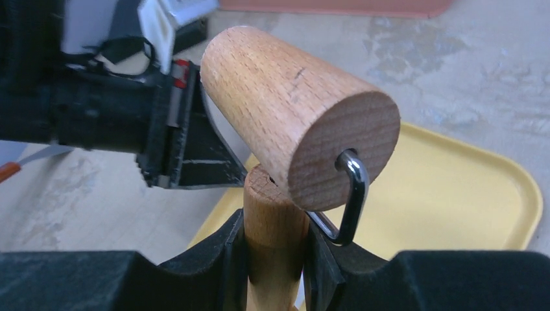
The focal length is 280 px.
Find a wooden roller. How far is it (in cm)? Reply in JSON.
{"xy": [304, 111], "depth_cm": 6.6}
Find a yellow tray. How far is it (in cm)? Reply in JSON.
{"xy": [455, 199], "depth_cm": 21.1}
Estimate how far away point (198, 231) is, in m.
0.29
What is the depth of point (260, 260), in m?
0.11
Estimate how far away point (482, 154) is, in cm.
21.5
